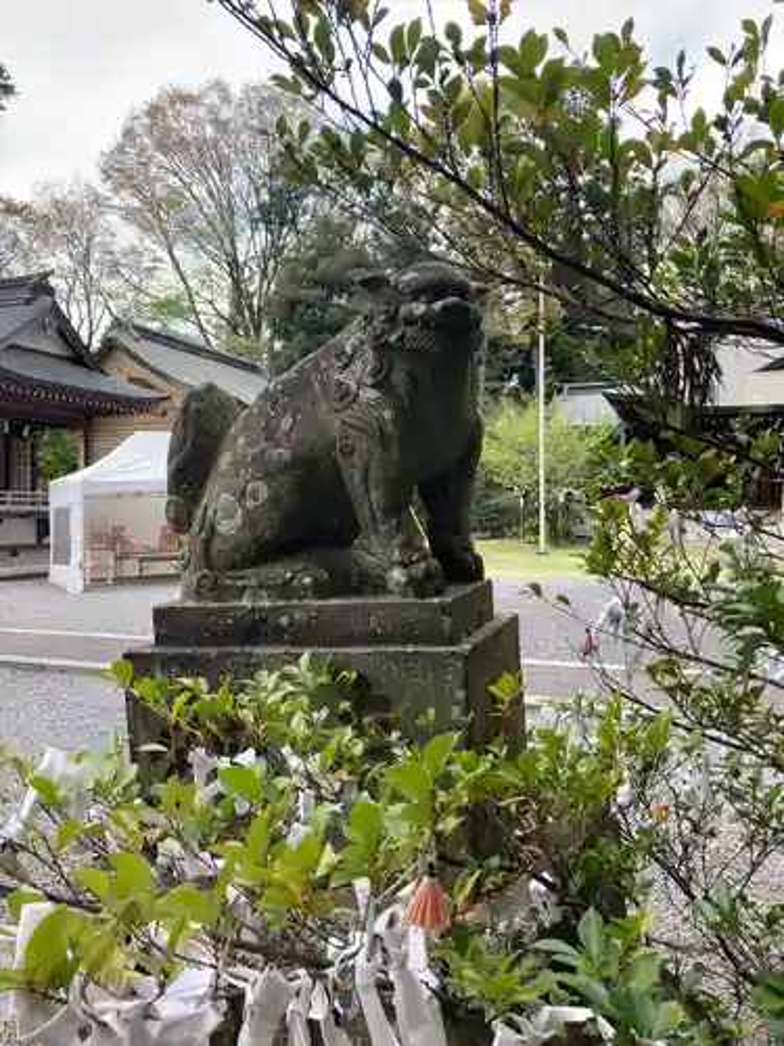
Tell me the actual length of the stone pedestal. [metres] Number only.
1.15
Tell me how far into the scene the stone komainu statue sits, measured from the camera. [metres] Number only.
4.08
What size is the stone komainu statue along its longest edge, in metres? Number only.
1.22
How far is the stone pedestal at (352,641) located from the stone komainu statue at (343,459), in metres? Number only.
0.55
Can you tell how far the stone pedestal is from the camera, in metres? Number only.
4.05
